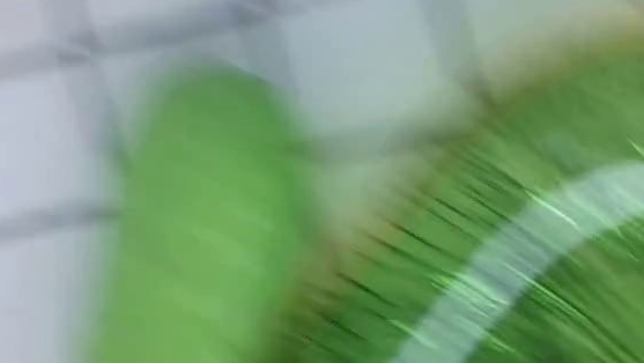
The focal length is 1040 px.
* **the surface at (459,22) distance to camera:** 27 centimetres
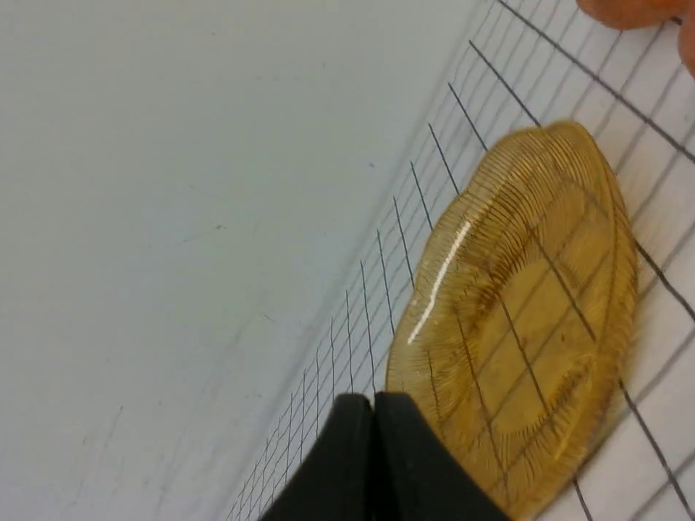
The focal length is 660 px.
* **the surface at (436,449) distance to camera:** 9 centimetres
